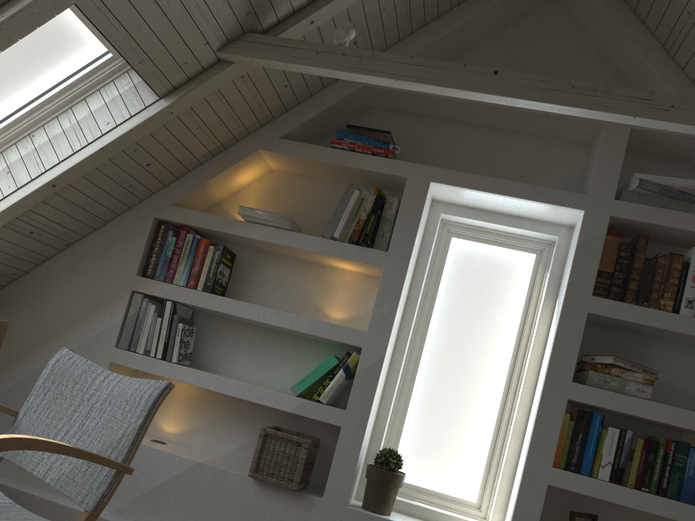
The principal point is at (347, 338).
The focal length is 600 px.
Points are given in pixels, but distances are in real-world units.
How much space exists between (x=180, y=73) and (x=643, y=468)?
2145mm

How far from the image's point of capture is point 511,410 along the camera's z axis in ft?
8.21

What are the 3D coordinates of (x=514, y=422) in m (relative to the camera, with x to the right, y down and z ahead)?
(0.68, 0.34, 2.41)

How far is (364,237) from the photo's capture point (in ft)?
7.85

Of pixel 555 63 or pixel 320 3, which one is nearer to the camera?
pixel 320 3

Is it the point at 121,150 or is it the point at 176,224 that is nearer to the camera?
the point at 121,150

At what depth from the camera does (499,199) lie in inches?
94.1

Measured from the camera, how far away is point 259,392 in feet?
7.88

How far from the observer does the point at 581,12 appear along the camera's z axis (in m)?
2.52

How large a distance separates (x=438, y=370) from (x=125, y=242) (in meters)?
1.48

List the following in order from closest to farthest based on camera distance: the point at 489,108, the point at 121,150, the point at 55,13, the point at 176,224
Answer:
the point at 55,13, the point at 121,150, the point at 489,108, the point at 176,224

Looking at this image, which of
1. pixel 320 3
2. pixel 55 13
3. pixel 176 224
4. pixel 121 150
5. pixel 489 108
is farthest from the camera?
pixel 176 224

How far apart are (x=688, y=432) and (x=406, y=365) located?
111 cm

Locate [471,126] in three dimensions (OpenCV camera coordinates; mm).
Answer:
(541, -924, 2607)

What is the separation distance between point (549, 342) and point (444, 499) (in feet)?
2.57

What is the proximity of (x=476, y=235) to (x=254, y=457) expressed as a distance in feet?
4.41

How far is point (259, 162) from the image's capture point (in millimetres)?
2638

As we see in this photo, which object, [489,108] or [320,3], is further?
[489,108]

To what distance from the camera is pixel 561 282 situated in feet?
7.97

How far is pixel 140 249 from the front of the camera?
2.58 metres

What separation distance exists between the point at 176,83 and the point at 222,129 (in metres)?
0.37

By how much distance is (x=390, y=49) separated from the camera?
8.21 feet

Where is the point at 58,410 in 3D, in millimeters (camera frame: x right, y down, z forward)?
(-780, 194, 1607)
